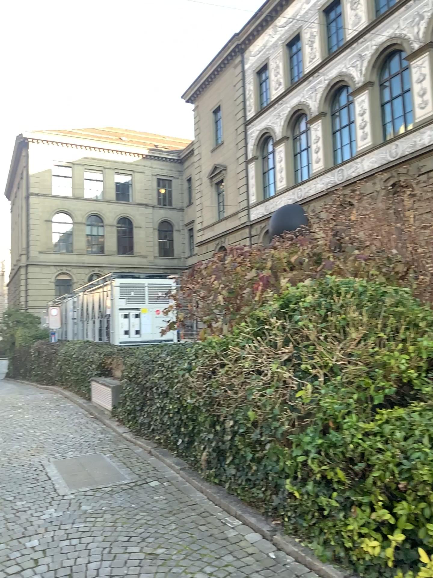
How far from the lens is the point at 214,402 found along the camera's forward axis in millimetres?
4969

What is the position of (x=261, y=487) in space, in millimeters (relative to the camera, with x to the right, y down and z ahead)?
(382, 1697, 3975)

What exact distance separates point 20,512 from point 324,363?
9.84 feet

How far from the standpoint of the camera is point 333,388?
11.6 ft

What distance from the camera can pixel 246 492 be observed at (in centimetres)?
417

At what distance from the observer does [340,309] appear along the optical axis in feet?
13.1

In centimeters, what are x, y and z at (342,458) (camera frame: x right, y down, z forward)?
(85, 117, 319)

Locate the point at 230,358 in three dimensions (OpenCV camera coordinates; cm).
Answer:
(14, 75, 473)

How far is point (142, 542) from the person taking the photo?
3.64 metres

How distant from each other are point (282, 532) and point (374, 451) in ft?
3.68

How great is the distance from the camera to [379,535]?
113 inches

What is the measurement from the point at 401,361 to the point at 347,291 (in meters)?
0.92

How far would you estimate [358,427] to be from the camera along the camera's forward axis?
3.21 metres

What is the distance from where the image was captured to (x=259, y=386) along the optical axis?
4219 millimetres

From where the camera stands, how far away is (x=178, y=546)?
3.56 meters
